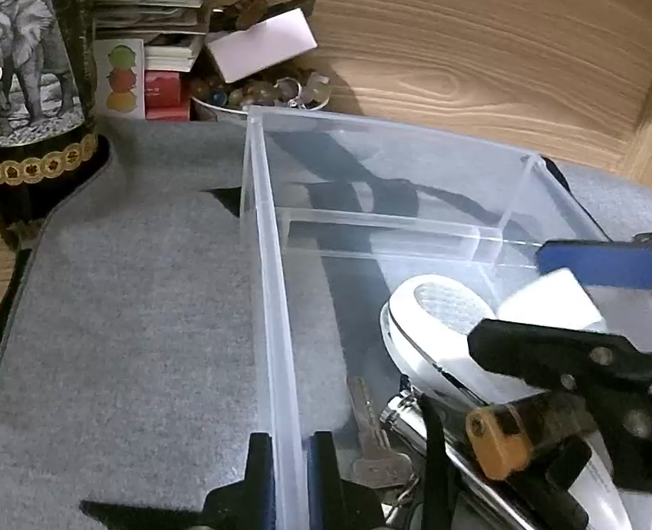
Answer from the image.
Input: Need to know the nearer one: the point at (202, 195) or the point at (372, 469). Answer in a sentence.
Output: The nearer one is the point at (372, 469).
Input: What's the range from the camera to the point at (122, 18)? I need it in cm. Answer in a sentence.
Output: The depth is 23.8 centimeters.
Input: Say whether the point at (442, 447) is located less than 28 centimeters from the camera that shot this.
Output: yep
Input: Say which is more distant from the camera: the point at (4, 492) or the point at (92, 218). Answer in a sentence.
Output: That's the point at (92, 218).
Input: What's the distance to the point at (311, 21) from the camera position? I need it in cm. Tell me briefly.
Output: 37.6 centimeters or so.
